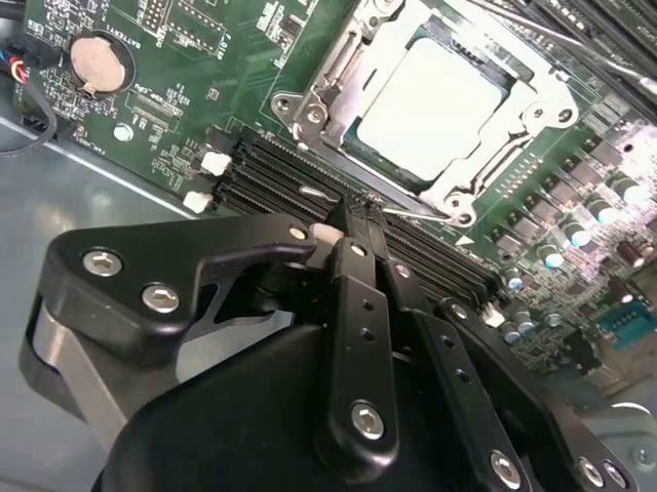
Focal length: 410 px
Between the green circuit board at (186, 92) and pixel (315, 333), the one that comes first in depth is pixel (315, 333).
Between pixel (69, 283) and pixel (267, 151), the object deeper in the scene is pixel (267, 151).
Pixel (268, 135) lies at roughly 7 inches from the camera.
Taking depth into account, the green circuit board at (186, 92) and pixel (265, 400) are 5 inches apart.
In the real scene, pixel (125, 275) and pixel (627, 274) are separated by 9 inches, point to point.
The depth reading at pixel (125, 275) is 3 inches.
